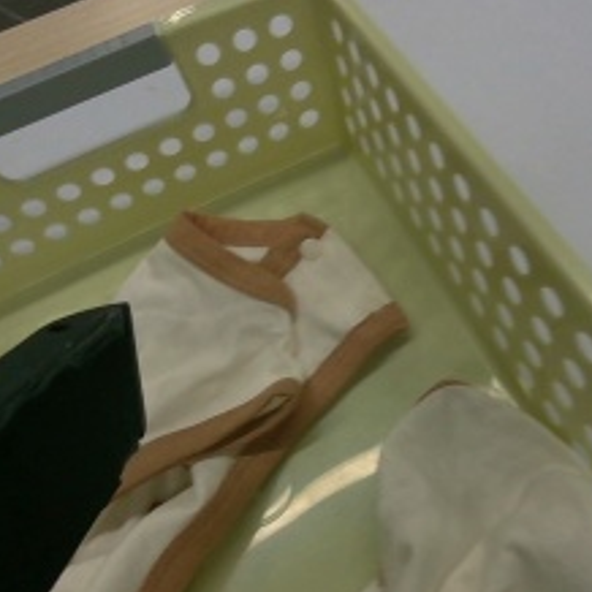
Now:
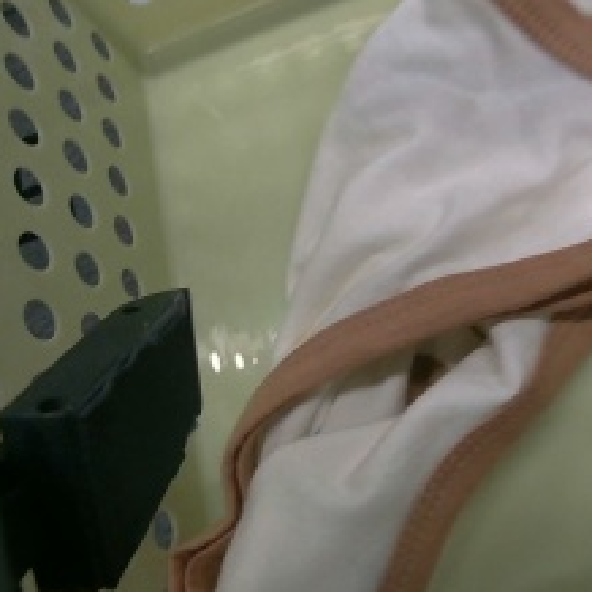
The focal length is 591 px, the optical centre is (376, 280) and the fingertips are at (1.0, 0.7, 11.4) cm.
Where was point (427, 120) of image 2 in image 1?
[152, 338]
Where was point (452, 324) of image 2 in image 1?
[158, 473]
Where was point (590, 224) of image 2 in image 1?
[258, 388]
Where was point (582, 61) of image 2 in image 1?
[251, 289]
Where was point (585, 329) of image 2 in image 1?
[261, 459]
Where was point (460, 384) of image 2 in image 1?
[167, 509]
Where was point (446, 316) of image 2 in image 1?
[153, 468]
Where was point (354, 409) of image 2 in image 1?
[100, 546]
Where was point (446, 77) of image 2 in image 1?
[167, 309]
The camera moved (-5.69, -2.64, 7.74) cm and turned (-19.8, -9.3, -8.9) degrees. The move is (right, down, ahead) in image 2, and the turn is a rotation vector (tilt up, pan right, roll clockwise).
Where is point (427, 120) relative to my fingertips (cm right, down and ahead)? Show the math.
In image 1: (152, 338)
Lens distortion: small
Without the rotation = (152, 338) rotated by (19.8, 9.3, 8.9) degrees = (261, 105)
Parallax in x = 261 - 427 = -166 px
Pixels from centre = 261 - 376 = -115 px
Depth = (focal length × move right - pixels from centre × move ahead) / parallax = (591 × (-5.69) - (-115) × 7.74) / (-166) = (-3362.79 - (-890.1)) / (-166) = -2472.69 / (-166) = 14.9 cm
Right of the camera = (x - centre x) × depth / focal length = (427 - 376) × 14.9 / 591 = 1.3 cm
Down from the camera = (y - centre y) × depth / focal length = (120 - 280) × 14.9 / 591 = -4.0 cm
From the fingertips = (right, down, depth) - fingertips = (1.3, -4.0, 14.9) - (1.0, 0.7, 11.4) = (0.3, -4.7, 3.5) cm
Is that point where the fingertips would close? no
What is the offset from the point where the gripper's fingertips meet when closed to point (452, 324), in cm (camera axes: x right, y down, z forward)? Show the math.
In image 1: (158, 473)
Lens distortion: small
Without the rotation = (158, 473) rotated by (19.8, 9.3, 8.9) degrees = (259, 233)
Parallax in x = 259 - 452 = -193 px
Pixels from centre = 259 - 376 = -117 px
Depth = (focal length × move right - pixels from centre × move ahead) / parallax = (591 × (-5.69) - (-117) × 7.74) / (-193) = (-3362.79 - (-905.58)) / (-193) = -2457.21 / (-193) = 12.7 cm
Right of the camera = (x - centre x) × depth / focal length = (452 - 376) × 12.7 / 591 = 1.6 cm
Down from the camera = (y - centre y) × depth / focal length = (324 - 280) × 12.7 / 591 = 0.9 cm
From the fingertips = (right, down, depth) - fingertips = (1.6, 0.9, 12.7) - (1.0, 0.7, 11.4) = (0.6, 0.2, 1.3) cm
Is that point where the fingertips would close? maybe
